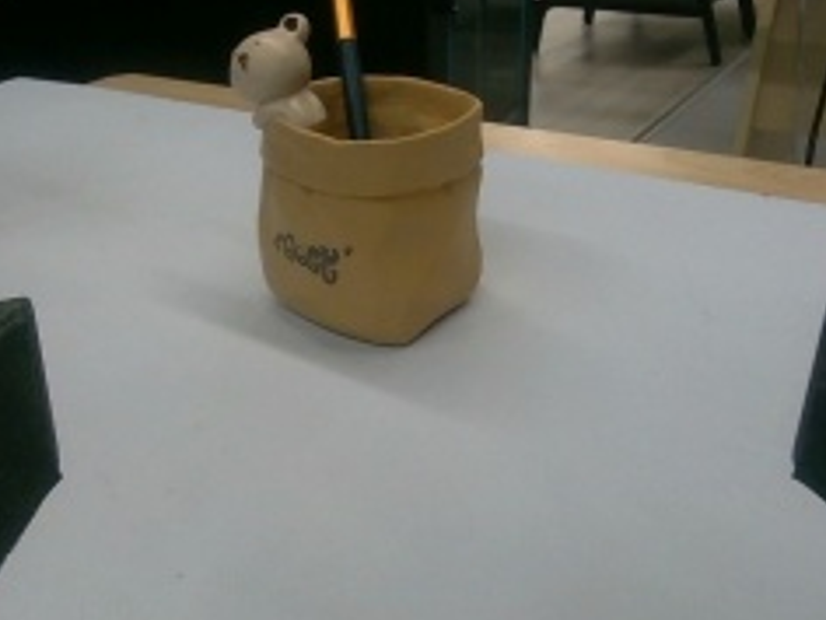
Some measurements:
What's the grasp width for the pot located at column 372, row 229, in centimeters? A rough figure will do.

I'd put it at 8 centimeters.

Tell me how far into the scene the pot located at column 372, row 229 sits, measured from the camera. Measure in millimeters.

250 millimeters from the camera.

